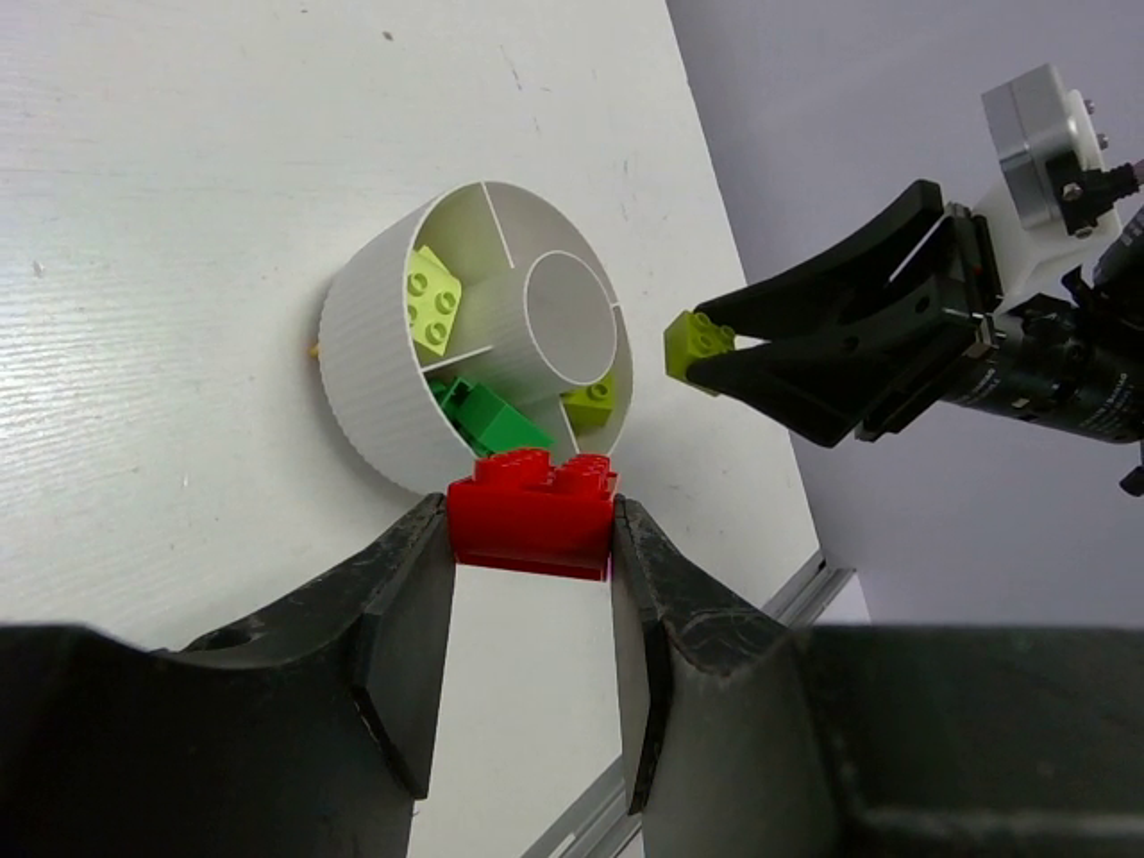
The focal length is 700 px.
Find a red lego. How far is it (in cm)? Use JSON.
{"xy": [526, 513], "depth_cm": 13.2}
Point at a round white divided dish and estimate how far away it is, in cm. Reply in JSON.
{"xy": [471, 227], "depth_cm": 33.3}
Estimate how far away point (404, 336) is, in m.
0.278
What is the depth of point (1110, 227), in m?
0.252
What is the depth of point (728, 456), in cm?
63.9
